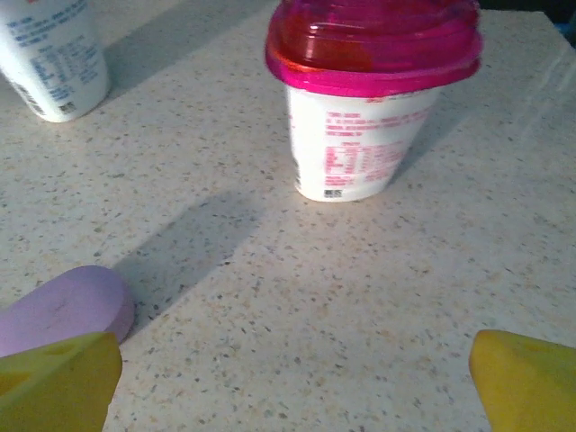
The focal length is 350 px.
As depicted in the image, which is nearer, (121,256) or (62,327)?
(62,327)

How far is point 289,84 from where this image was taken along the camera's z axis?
146 millimetres

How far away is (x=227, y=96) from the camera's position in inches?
11.45

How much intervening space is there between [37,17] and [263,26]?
21.5 cm

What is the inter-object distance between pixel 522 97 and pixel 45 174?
14.93 inches

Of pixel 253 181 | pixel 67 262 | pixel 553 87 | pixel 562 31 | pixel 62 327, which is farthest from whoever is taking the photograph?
pixel 562 31

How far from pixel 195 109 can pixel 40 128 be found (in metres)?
0.115

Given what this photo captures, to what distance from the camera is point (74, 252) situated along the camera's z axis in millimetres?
200

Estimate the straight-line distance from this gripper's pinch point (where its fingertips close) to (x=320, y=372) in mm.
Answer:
83

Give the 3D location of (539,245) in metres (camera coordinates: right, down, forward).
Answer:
(0.152, 0.016, 0.211)

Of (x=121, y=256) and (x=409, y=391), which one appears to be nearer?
(x=409, y=391)

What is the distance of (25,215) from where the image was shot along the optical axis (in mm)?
214

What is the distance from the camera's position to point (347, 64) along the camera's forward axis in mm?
139

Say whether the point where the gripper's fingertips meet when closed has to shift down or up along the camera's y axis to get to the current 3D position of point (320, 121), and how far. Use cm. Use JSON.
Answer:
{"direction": "up", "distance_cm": 8.1}

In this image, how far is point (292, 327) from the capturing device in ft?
0.584

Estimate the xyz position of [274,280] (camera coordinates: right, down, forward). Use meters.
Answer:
(-0.008, 0.033, 0.193)

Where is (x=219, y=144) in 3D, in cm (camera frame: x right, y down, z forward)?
(-5.1, -5.5, 25.6)

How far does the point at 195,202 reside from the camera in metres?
0.224

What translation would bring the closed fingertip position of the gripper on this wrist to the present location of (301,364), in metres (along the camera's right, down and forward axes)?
(0.005, 0.034, 0.075)

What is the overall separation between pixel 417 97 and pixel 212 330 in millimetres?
146

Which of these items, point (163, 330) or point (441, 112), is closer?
point (163, 330)

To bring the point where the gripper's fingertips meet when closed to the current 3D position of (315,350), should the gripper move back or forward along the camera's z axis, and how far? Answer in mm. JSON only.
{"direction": "forward", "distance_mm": 79}

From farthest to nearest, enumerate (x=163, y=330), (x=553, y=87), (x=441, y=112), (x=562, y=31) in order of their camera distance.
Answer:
1. (x=562, y=31)
2. (x=553, y=87)
3. (x=441, y=112)
4. (x=163, y=330)

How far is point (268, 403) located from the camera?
15.7 cm

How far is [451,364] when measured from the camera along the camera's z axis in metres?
0.169

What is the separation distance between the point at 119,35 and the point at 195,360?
0.331 metres

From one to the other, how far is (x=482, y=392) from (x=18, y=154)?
0.300 m
